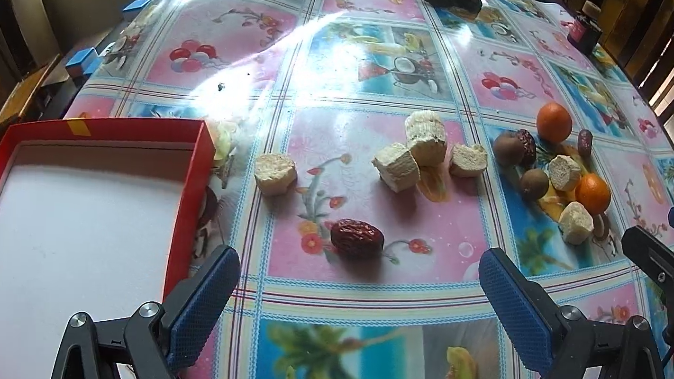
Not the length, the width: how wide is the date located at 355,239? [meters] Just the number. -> 0.027
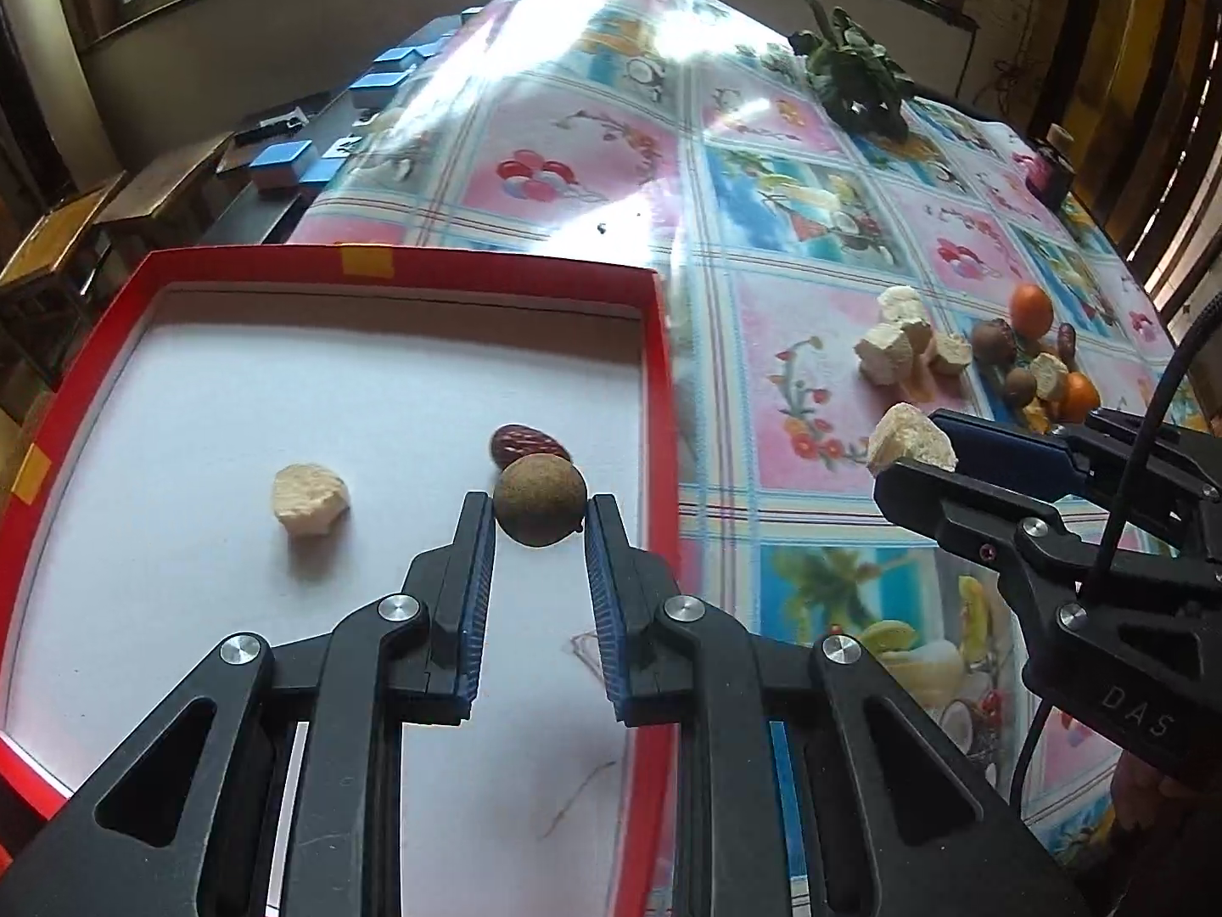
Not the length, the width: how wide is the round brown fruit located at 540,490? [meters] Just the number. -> 0.021
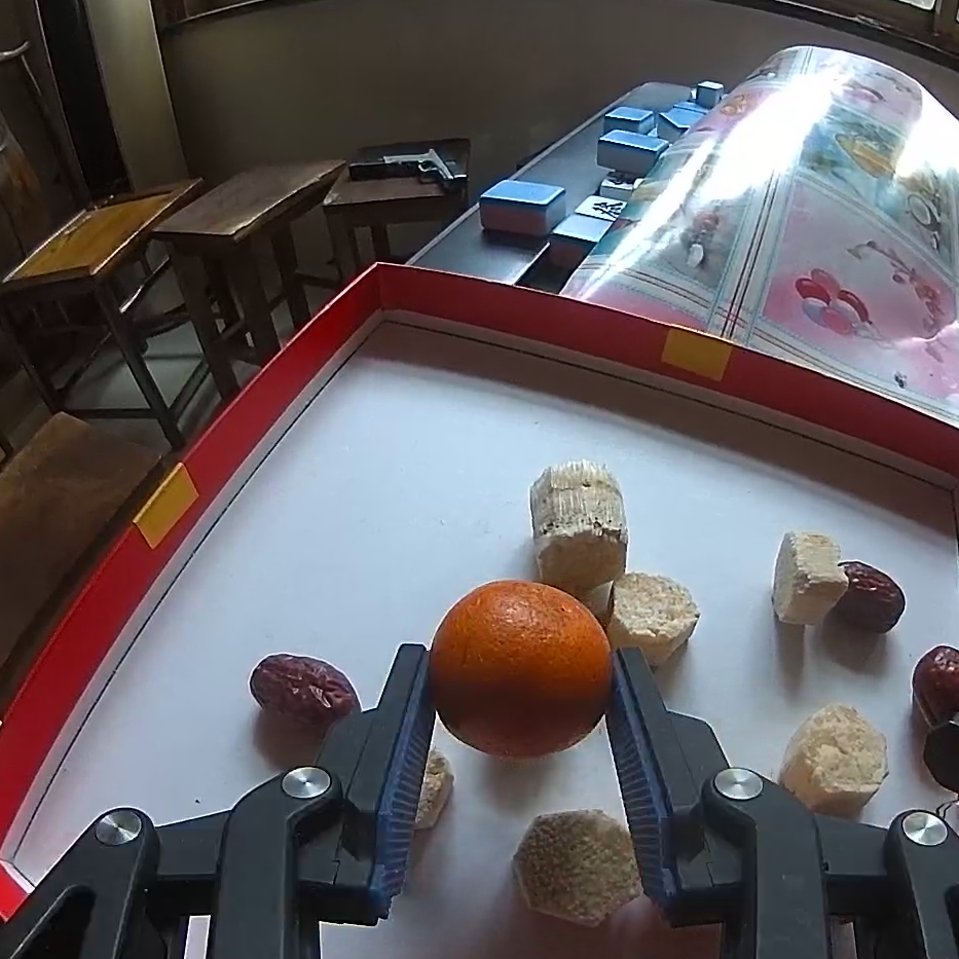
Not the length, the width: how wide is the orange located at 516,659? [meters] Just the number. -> 0.032
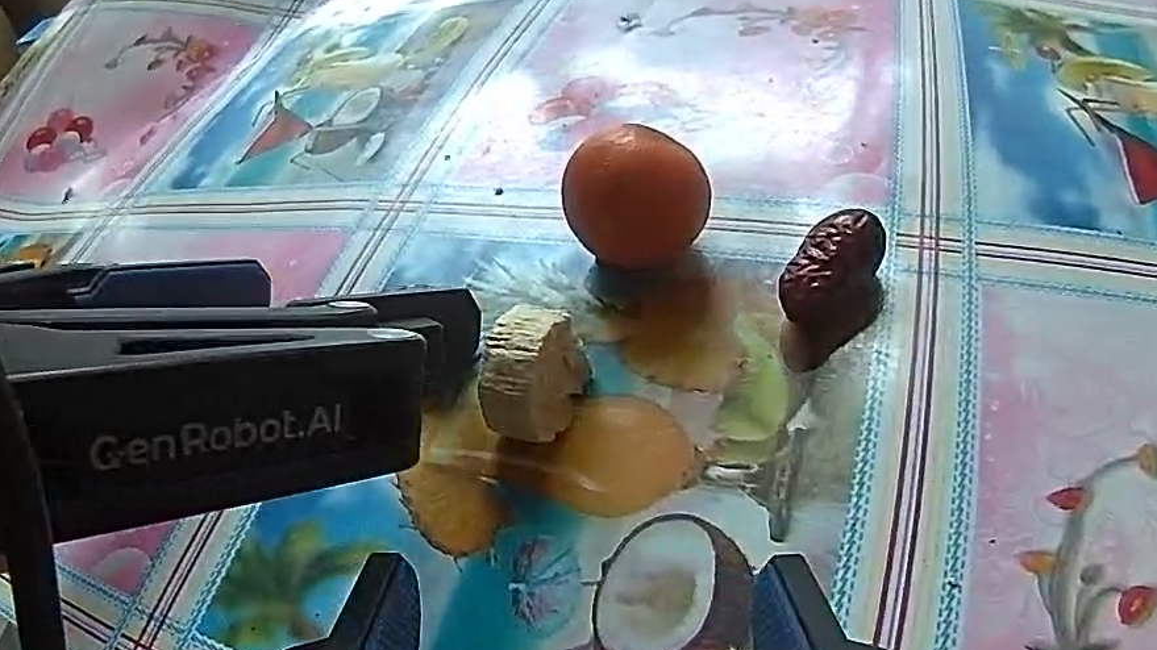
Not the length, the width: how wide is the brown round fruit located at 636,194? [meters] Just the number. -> 0.035
